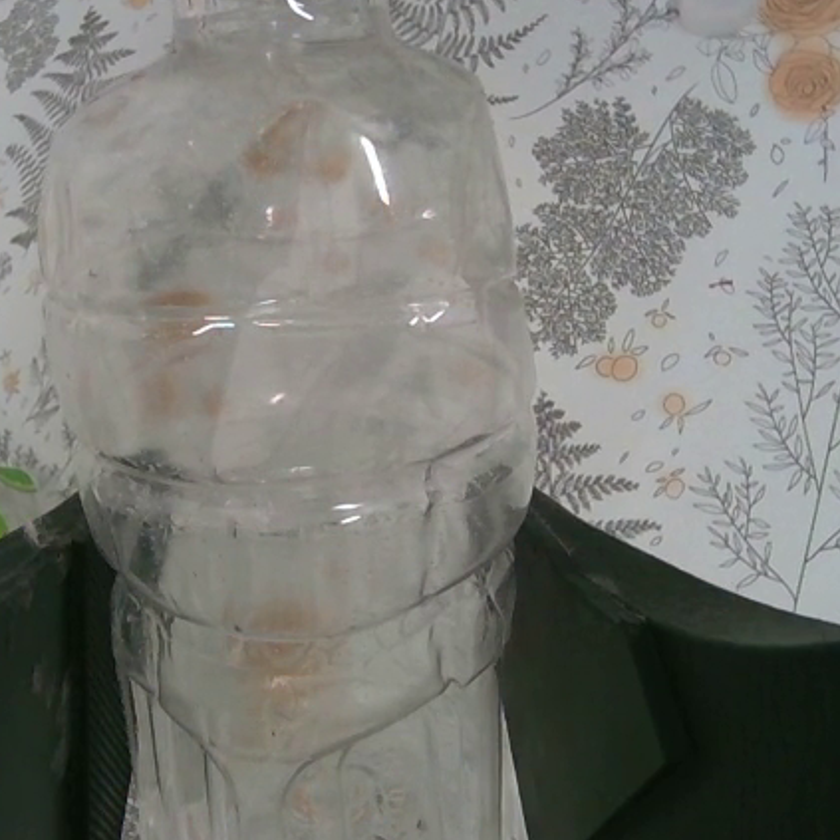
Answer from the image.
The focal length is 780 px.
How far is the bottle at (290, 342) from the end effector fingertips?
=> approx. 7.8 centimetres
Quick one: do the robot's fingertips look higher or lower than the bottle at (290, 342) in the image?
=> lower
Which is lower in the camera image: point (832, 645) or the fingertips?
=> point (832, 645)
